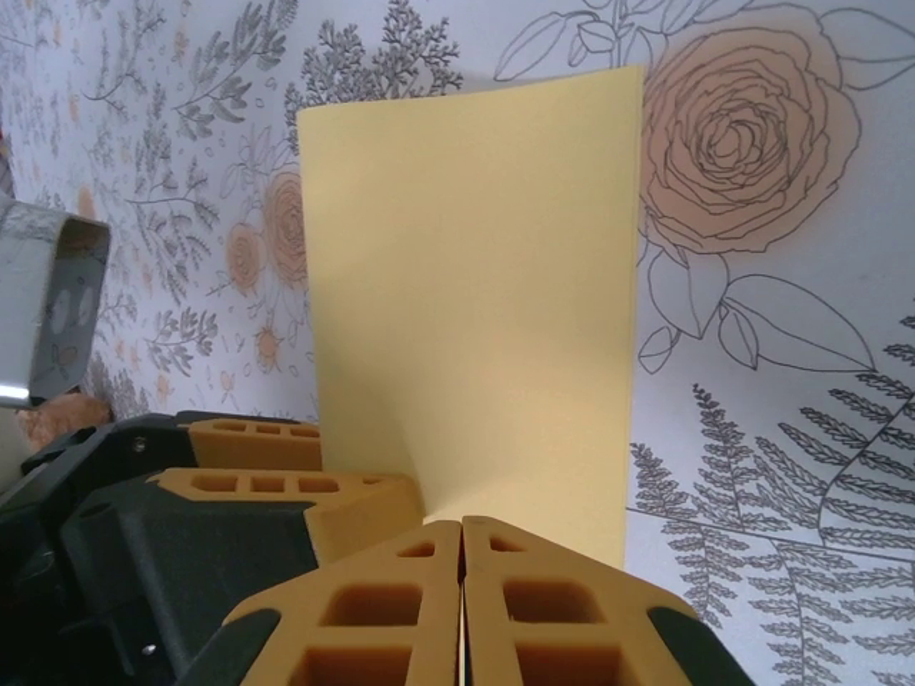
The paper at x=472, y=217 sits 13.6 centimetres from the camera.
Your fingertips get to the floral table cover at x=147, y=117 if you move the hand 15.4 centimetres left, 4.9 centimetres up and 22.7 centimetres forward.
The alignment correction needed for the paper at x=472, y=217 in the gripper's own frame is 0.3 centimetres right and 3.9 centimetres up.
